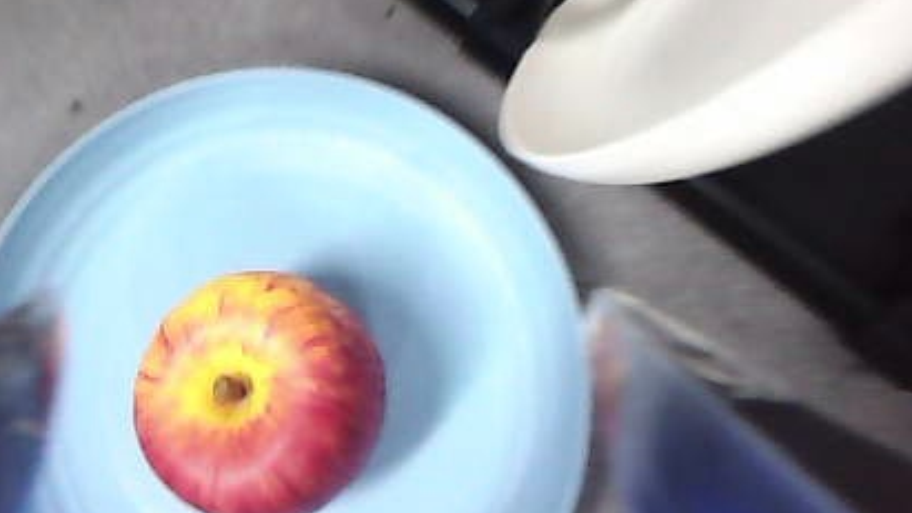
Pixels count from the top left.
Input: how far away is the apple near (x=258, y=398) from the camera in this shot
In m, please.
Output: The depth is 0.264 m.
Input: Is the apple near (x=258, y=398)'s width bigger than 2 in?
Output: Yes.
